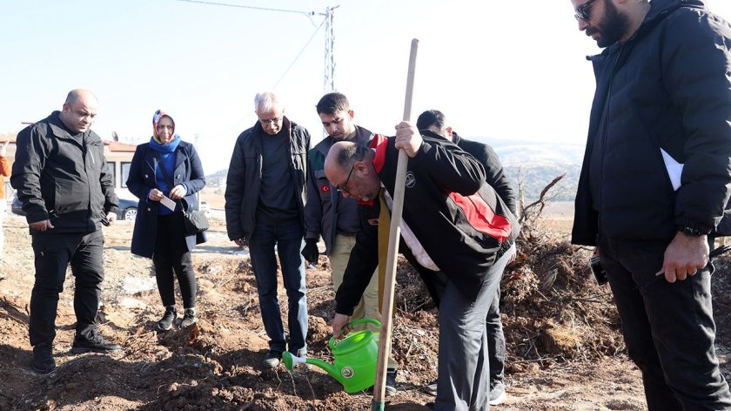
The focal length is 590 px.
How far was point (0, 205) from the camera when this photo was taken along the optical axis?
7.46m

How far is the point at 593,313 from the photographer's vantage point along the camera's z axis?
17.9ft

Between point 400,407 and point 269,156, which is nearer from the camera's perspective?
point 400,407

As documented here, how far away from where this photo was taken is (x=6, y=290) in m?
6.41

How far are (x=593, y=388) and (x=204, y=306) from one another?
14.7ft

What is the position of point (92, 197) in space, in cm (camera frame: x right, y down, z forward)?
(-213, -6, 461)

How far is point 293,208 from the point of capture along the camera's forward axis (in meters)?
4.44

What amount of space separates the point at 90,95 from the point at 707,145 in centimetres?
424

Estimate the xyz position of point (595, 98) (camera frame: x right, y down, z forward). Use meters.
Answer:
(1.03, -0.48, 2.64)

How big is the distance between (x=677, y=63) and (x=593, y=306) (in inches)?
151

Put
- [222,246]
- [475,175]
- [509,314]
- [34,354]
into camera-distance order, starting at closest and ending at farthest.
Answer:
1. [475,175]
2. [34,354]
3. [509,314]
4. [222,246]

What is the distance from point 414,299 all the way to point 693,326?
3.84 m

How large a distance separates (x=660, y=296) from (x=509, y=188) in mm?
1880

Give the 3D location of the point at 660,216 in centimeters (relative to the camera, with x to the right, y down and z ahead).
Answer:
(109, 4, 218)

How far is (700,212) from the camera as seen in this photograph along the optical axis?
2.01 metres

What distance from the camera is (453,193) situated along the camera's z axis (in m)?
2.83

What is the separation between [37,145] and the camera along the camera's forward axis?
430 centimetres

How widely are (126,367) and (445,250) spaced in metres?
2.86

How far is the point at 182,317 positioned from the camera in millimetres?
5904

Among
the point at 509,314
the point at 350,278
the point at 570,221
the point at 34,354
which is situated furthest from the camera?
the point at 570,221

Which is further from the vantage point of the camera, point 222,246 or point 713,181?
point 222,246

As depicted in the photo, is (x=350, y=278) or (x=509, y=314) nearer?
(x=350, y=278)

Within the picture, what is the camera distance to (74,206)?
446 cm
